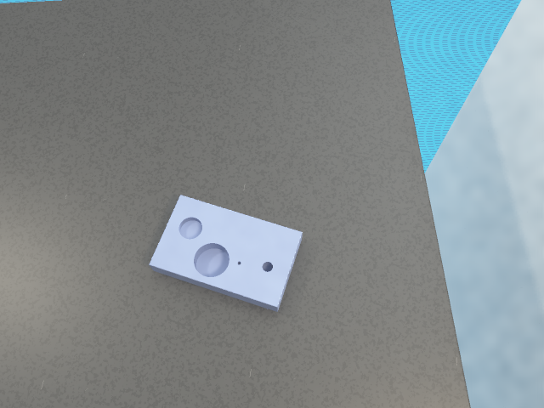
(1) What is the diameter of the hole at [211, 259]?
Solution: 4 cm.
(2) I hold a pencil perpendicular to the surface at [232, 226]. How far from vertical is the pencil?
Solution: 0°.
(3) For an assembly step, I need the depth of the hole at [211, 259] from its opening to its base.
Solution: 2 cm.
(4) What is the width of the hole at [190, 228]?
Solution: 3 cm.
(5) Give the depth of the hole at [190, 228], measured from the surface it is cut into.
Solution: 1 cm.
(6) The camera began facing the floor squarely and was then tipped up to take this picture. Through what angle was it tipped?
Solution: 24°.
